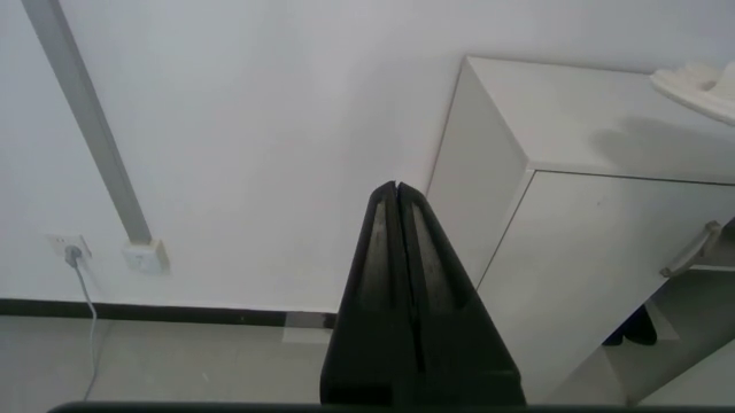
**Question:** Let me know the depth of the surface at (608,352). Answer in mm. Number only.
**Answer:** 913

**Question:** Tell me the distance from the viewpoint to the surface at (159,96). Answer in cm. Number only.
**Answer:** 59.7

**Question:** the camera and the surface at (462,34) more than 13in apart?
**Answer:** yep

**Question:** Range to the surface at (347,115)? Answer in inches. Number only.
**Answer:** 24.6

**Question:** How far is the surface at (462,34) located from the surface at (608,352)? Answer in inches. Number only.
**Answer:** 32.9

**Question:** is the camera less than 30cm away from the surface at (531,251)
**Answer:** nope

